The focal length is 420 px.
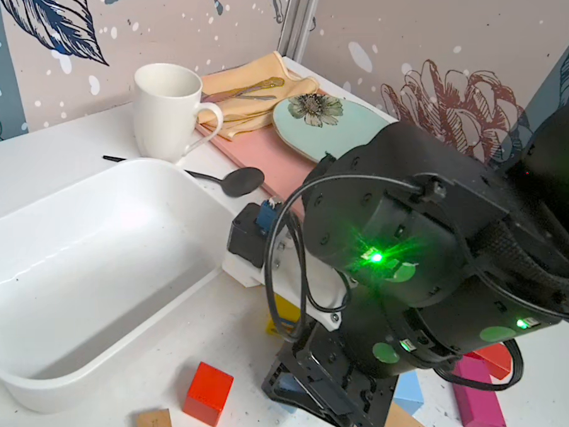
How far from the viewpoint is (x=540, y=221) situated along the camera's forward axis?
22.8 centimetres

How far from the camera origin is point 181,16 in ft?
2.221

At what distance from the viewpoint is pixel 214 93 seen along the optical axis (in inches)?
27.29

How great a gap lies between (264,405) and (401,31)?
66.9cm

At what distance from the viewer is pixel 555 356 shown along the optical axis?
0.493 meters

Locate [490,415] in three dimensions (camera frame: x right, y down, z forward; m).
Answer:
(0.166, 0.159, 0.398)

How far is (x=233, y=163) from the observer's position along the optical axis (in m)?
0.581

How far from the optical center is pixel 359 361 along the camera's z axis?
0.287 meters

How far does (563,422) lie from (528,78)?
48.0 centimetres

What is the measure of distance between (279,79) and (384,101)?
21.5 cm

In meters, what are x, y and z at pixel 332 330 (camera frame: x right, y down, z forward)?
(0.028, 0.072, 0.291)

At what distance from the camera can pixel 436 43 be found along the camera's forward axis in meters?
0.782

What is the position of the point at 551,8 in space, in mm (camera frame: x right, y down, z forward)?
(354, -263, 685)

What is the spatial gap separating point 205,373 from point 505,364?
286 millimetres

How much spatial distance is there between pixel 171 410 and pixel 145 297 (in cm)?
10.5

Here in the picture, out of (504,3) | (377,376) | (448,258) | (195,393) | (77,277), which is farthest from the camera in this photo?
(504,3)

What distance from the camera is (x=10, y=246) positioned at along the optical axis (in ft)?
1.146

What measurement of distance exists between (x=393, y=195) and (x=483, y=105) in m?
0.660

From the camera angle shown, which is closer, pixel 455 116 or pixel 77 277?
pixel 77 277

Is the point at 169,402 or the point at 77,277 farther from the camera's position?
the point at 77,277

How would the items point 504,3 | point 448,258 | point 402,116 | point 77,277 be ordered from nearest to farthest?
point 448,258 → point 77,277 → point 504,3 → point 402,116

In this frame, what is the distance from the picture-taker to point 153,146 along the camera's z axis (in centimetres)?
50.9

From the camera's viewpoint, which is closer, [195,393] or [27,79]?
[195,393]
